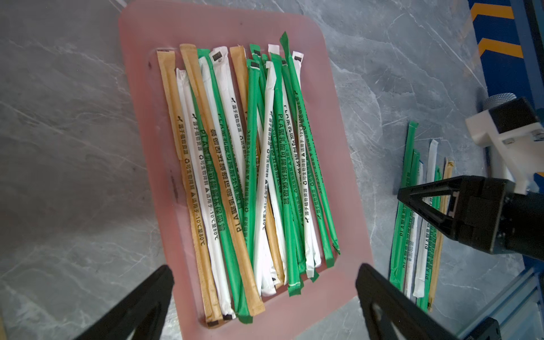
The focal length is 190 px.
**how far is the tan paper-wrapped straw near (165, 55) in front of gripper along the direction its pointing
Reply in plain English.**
Roughly 13.7 cm ahead of the tips.

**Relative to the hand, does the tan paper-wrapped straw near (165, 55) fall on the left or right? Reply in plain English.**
Left.

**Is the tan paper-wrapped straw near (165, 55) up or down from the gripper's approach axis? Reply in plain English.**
The gripper should go up.

